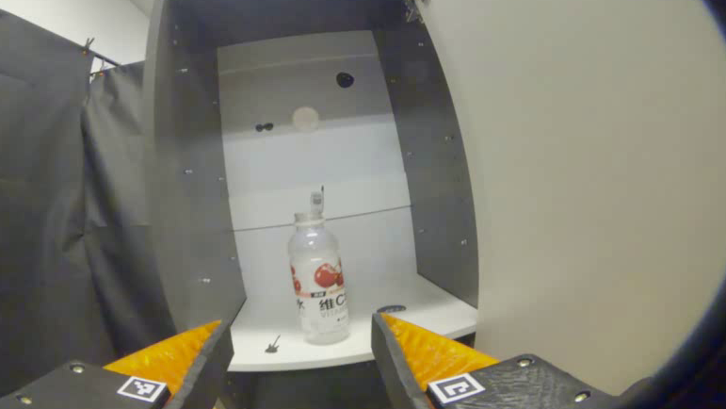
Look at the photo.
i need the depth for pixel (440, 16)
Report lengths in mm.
313 mm.
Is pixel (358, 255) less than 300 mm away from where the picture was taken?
No.
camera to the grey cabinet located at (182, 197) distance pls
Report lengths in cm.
35.1 cm.
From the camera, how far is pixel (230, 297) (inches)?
19.0 in.
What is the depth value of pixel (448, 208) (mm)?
469 mm.
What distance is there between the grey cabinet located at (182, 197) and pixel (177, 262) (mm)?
103 mm.
